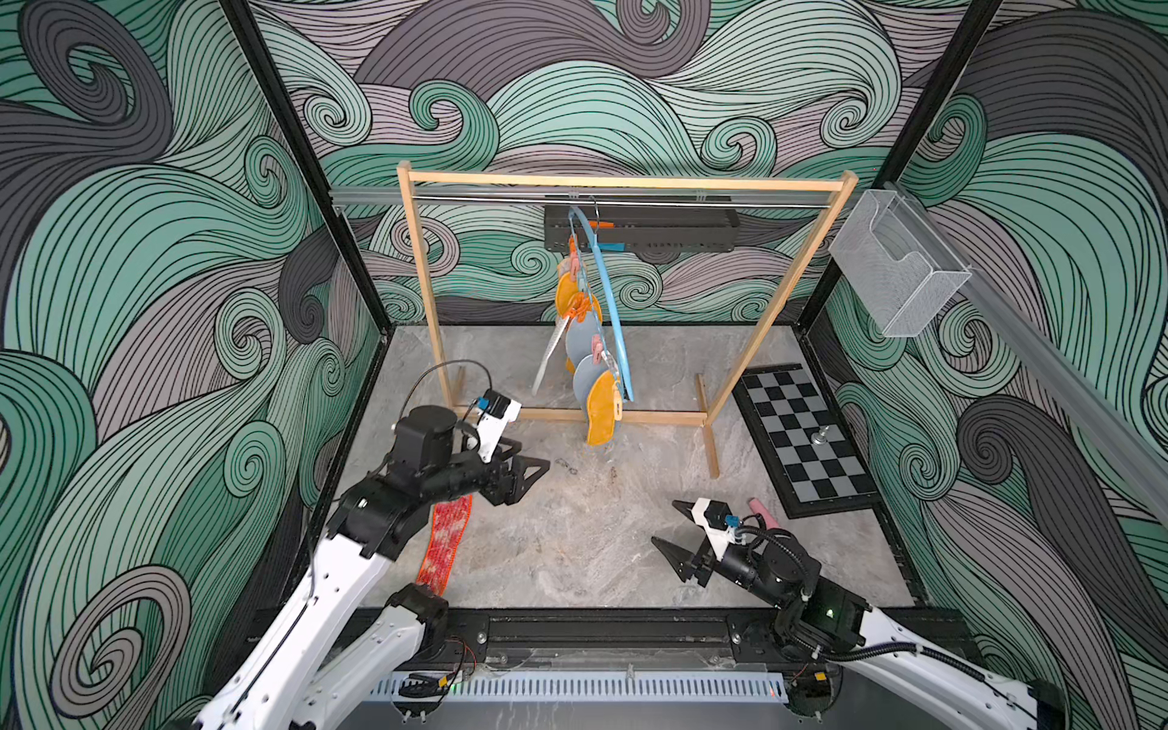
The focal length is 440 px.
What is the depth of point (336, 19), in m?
0.740
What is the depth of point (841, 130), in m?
0.875
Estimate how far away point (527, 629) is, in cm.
77.9
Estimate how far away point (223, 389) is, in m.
0.706
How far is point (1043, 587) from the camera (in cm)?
64.6
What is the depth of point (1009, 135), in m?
0.691
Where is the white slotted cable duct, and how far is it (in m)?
(464, 686), 0.711 m
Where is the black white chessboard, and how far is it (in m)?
(809, 461), 0.925 m
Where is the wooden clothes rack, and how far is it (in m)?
(705, 415), 0.991 m
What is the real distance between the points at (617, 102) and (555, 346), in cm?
47.7
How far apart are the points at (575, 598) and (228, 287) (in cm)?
79.0
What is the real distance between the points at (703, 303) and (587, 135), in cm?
57.0
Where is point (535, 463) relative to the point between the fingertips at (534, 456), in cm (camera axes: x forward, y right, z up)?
-5.5, 0.6, 0.1
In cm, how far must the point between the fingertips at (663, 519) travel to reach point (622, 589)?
17.2
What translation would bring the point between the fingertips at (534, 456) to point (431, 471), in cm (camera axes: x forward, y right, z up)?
-13.7, -11.6, 1.2
